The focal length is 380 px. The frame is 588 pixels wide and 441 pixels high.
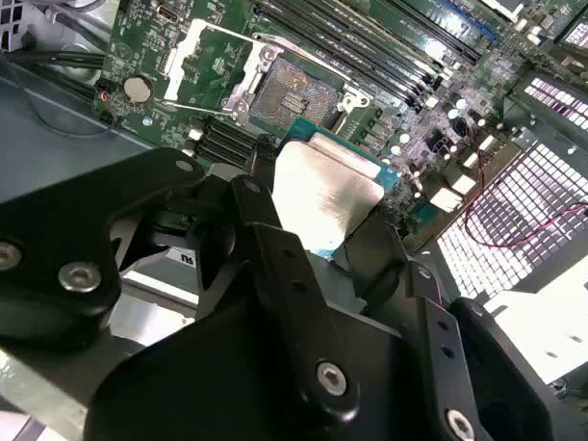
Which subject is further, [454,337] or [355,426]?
[454,337]

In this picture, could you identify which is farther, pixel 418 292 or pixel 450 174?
pixel 450 174

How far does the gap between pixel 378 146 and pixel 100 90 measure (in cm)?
22.4

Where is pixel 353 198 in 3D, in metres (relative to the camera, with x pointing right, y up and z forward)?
(0.023, 0.008, 0.147)

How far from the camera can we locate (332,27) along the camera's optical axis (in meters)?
0.27

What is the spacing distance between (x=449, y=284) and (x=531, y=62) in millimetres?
177

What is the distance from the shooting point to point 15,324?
55 millimetres

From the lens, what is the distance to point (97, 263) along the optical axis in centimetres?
6.4

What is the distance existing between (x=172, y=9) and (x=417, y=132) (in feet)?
0.69

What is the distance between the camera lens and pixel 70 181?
3.06 inches

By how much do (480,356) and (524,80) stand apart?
26.8 cm

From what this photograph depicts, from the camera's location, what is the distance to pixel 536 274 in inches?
9.21

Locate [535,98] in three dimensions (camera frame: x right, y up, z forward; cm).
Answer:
(17.6, 8.9, 27.6)

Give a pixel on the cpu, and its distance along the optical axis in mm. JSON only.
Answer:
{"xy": [325, 194], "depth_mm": 145}

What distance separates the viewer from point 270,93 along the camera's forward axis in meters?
0.30

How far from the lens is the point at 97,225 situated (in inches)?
2.79

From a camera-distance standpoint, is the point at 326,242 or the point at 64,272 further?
the point at 326,242

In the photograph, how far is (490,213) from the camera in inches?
11.54
